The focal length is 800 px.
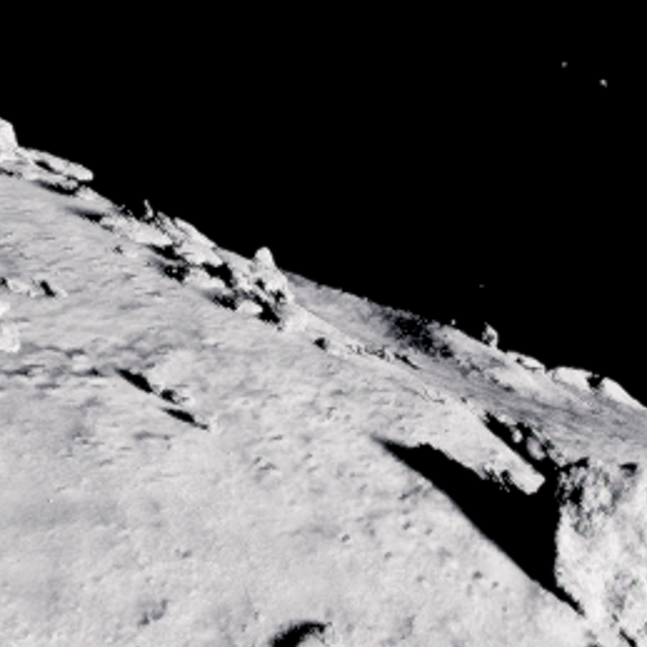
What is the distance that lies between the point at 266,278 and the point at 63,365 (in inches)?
441

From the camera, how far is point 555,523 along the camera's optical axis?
55.6 feet

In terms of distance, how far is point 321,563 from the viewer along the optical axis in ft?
42.2

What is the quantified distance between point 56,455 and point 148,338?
239 inches

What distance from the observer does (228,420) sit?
16417 millimetres

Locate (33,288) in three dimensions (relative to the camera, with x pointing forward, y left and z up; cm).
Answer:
(1840, 602, 72)

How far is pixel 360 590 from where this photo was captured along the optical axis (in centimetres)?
1260

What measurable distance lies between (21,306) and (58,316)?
713 millimetres

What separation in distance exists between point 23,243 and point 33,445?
8997mm

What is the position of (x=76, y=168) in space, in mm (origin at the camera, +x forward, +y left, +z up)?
(28446, 7985, 5130)

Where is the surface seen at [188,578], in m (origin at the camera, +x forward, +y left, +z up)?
(11.08, 1.70, -3.42)

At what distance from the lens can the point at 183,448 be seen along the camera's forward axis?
571 inches

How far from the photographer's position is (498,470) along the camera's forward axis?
68.6 feet

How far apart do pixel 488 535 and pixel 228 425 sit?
19.8 feet

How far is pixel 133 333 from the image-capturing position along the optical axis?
18343 mm

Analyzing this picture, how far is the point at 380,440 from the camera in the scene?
18855 millimetres

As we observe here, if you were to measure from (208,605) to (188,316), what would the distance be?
1112cm

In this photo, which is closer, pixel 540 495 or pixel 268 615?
pixel 268 615

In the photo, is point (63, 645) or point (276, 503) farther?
point (276, 503)

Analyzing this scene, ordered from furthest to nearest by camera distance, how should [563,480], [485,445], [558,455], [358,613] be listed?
[558,455] > [485,445] > [563,480] > [358,613]

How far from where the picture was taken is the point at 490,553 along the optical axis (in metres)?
16.3

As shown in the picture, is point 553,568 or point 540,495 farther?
point 540,495

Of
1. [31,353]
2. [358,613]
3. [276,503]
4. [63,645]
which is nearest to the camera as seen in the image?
[63,645]
